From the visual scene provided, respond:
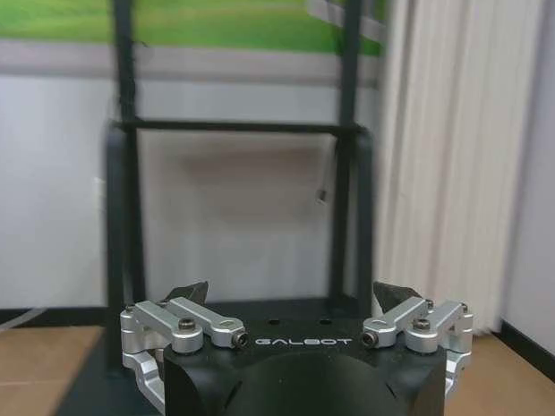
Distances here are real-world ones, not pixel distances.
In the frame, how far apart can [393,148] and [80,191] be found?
2.741ft

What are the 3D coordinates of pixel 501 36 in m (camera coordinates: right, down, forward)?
(0.539, -0.414, 0.843)

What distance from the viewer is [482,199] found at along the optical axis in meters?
0.92

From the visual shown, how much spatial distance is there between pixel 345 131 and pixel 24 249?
0.92 m

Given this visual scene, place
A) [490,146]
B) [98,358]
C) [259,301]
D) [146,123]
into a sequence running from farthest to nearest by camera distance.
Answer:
[259,301] > [490,146] > [98,358] > [146,123]

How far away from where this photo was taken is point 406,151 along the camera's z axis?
2.876ft

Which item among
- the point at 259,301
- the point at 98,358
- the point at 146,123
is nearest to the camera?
the point at 146,123

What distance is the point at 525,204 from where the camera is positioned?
935 millimetres

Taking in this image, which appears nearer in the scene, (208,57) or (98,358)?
(98,358)

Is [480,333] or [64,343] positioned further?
[480,333]

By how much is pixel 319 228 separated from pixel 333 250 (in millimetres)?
113

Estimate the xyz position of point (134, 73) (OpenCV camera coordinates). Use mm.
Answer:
(-317, -298, 772)

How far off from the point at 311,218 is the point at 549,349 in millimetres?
684

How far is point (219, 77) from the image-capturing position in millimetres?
926

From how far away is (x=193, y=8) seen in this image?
34.76 inches

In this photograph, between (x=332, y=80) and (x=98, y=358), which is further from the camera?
(x=332, y=80)

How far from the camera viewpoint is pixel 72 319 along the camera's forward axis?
1.01 m

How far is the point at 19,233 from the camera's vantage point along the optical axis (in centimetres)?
94.8

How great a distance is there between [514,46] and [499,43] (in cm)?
4.1

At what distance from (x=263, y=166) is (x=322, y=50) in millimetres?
351

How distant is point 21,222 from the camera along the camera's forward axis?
0.94m

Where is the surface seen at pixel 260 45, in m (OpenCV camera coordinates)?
(-0.044, -0.429, 0.921)

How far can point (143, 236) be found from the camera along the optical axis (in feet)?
2.82
